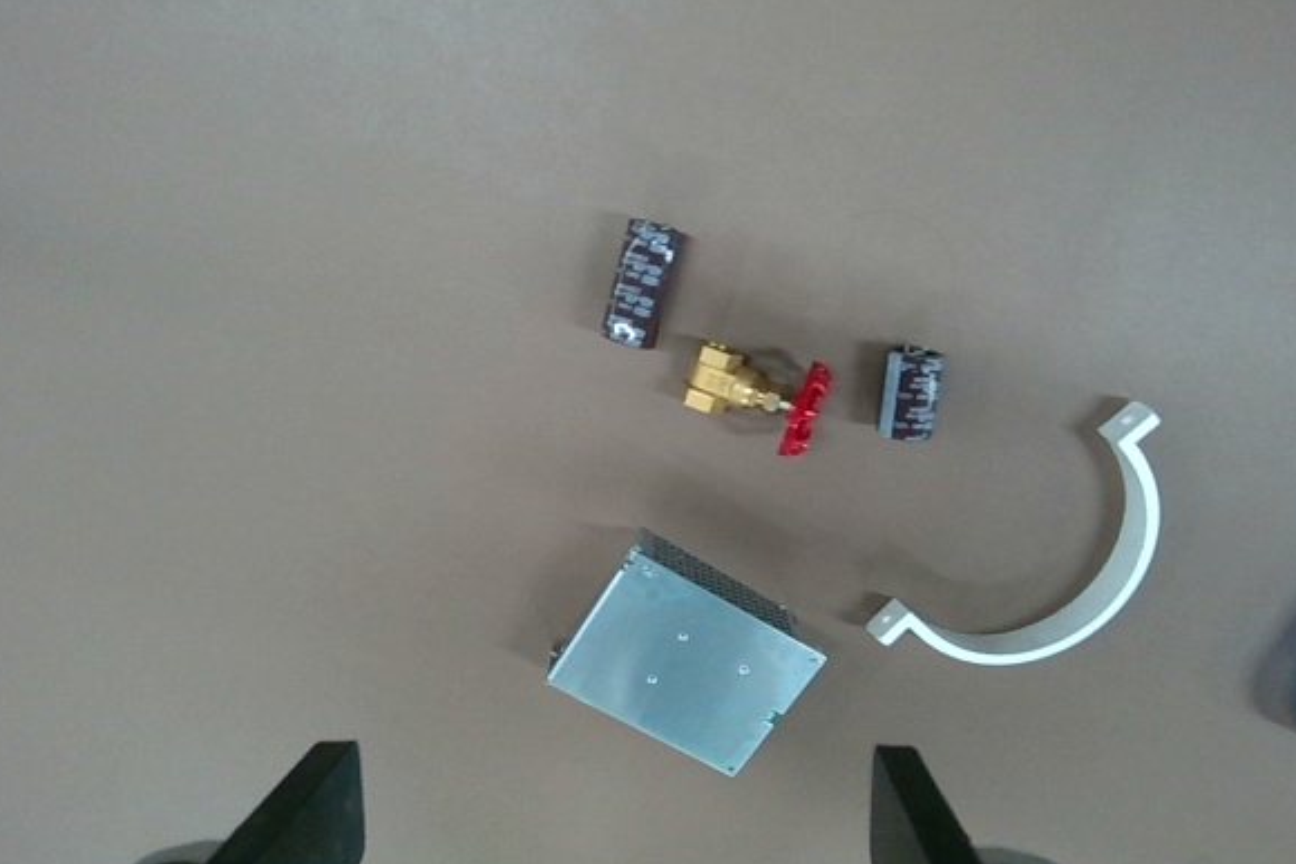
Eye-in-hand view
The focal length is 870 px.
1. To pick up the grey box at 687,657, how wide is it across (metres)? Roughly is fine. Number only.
0.13
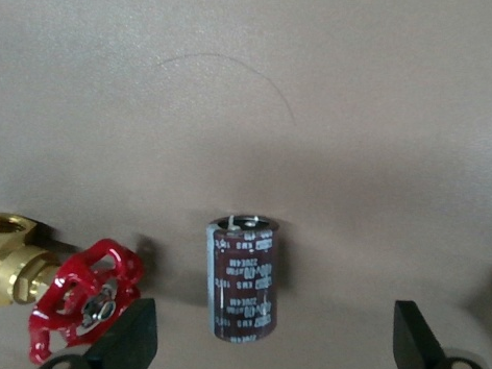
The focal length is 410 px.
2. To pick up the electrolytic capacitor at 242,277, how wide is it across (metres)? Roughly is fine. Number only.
0.03
